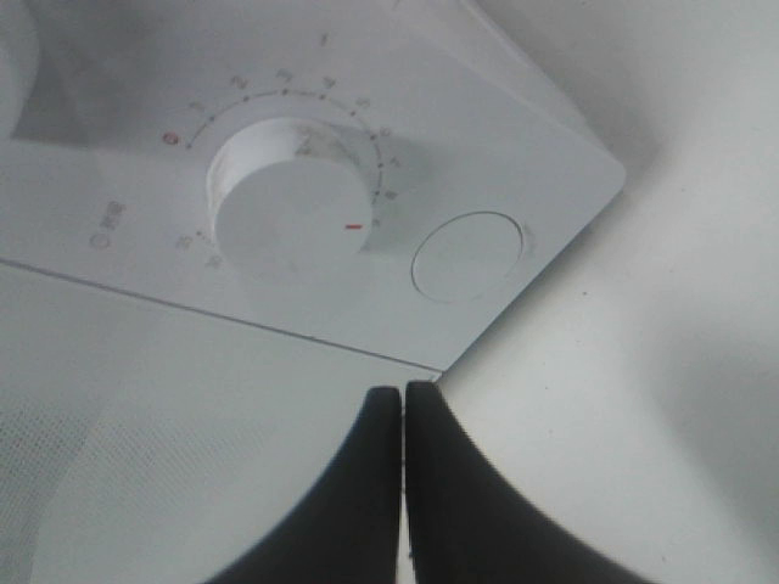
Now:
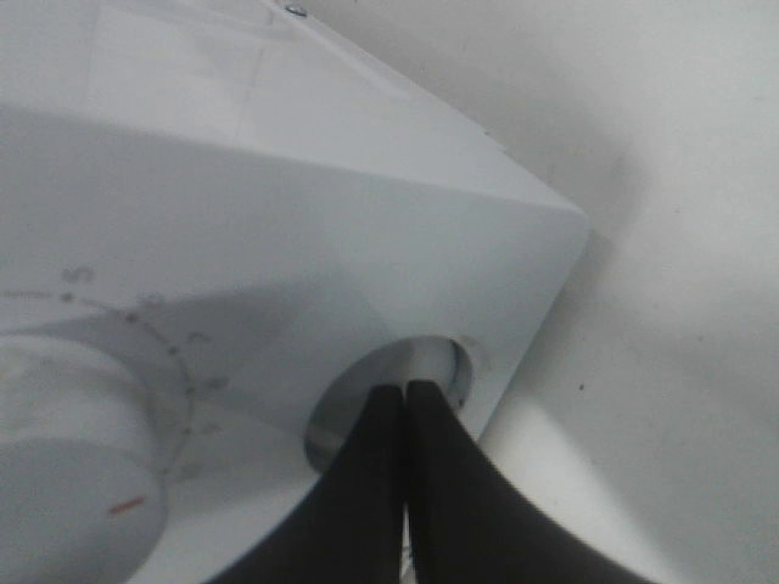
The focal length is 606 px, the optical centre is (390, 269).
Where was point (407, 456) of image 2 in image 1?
on the gripper
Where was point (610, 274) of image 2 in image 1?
[628, 225]
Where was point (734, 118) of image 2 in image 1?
[738, 140]
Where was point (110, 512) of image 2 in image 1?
[344, 228]
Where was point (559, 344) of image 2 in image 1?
[578, 266]
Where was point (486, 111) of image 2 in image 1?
[574, 98]
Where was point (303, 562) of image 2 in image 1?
on the gripper
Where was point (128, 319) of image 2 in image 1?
[370, 137]
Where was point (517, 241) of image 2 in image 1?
[580, 172]
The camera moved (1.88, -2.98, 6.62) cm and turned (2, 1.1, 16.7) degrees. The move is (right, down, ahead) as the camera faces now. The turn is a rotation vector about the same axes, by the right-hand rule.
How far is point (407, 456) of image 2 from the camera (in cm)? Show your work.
Same point in image 1: it moves with the camera, so can't triangulate
Depth by eye ≈ 10.1 cm
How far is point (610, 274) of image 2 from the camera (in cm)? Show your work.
Same point in image 1: (628, 225)
Lens distortion: small
Without the rotation = (628, 225) rotated by (-2, -1.1, -16.7) degrees = (595, 182)
Shift in y = 182 − 274 = -92 px
Pixels from centre = 182 − 269 = -87 px
Depth = (focal length × move down − pixels from centre × move ahead) / shift = (606 × (-2.98) − (-87) × 6.62) / (-92) = (-1805.88 − (-575.94)) / (-92) = -1229.94 / (-92) = 13.4 cm
